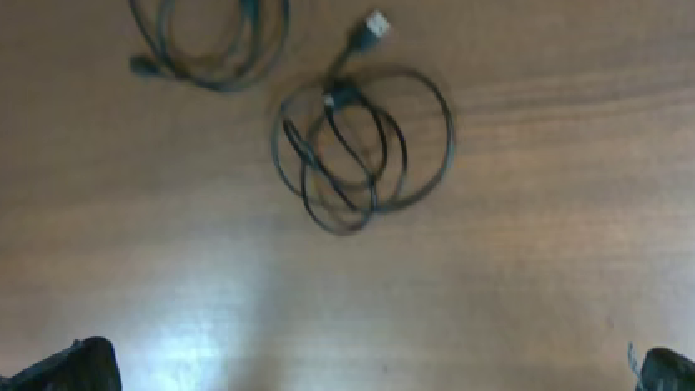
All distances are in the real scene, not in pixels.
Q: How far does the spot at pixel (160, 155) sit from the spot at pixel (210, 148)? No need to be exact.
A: 6 cm.
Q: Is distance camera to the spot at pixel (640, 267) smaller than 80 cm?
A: Yes.
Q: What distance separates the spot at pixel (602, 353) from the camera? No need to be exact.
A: 38 cm.
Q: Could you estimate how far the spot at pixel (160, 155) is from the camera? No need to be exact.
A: 50 cm.
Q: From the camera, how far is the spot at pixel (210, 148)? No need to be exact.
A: 47 cm.
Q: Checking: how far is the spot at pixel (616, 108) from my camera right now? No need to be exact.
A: 33 cm.
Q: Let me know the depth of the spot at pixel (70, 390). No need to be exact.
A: 8 cm.
